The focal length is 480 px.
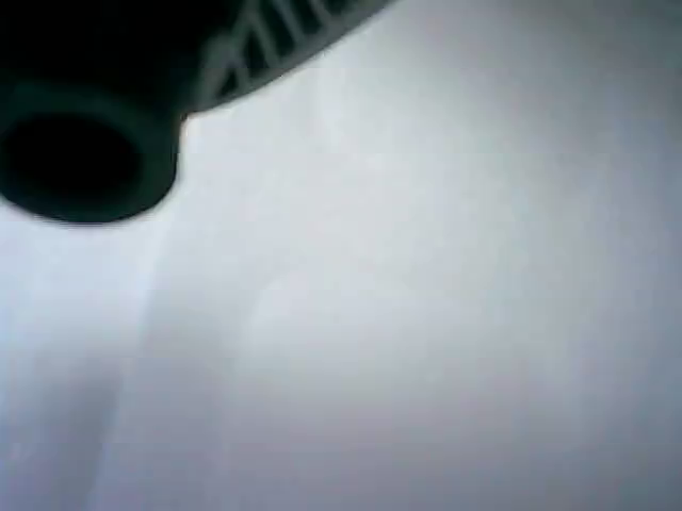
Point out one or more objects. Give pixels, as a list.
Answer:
- black sleeve [80, 161]

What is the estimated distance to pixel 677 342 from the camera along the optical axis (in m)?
0.208

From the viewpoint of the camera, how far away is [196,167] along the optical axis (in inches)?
6.98

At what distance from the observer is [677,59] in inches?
6.57

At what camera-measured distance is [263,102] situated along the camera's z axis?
0.170 meters

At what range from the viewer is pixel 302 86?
16.8cm

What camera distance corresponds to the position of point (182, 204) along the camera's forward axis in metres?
0.182

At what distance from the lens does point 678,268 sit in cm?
19.5

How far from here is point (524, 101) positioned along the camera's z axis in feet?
0.562
